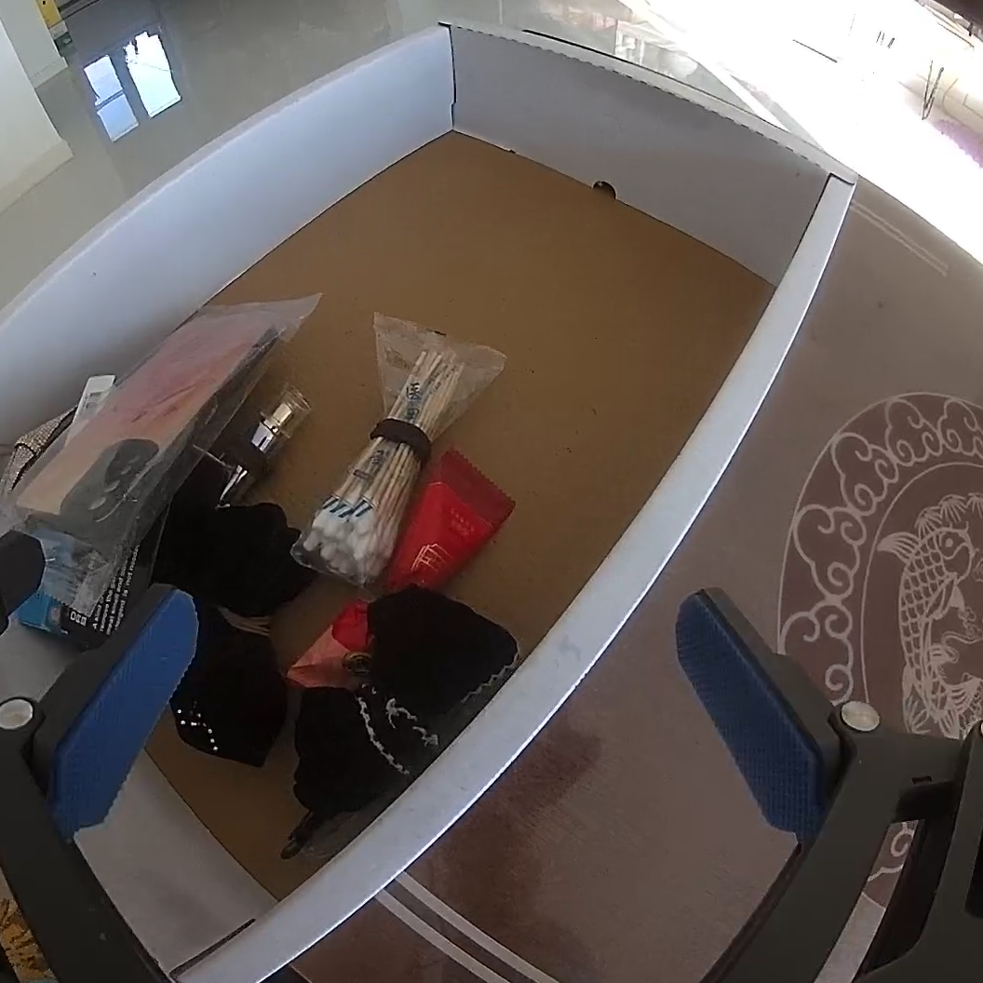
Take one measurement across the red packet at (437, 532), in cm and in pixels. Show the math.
Real span ≈ 3.7 cm
Edges: (409, 511), (473, 558)
Span in the image = √((473 − 409)² + (558 − 511)²) = 79 px
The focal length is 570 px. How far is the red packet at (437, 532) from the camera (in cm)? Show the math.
Distance from the camera = focal length × real span ÷ span in the image = 570 × 3.7 ÷ 79 = 26.7 cm
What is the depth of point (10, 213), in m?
1.599
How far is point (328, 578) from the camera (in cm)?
26.6
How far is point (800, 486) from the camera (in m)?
0.265
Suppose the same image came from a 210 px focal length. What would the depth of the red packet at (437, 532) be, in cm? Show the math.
Distance from the camera = focal length × real span ÷ span in the image = 210 × 3.7 ÷ 79 = 9.8 cm
